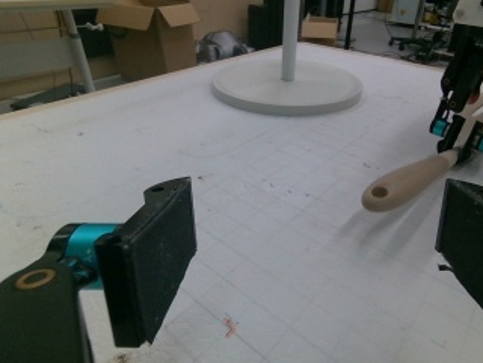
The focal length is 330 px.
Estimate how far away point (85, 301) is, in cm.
17.2
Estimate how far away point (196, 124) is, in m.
0.36
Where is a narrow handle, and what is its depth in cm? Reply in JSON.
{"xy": [397, 186], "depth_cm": 22.1}
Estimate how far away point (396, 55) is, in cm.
317.3
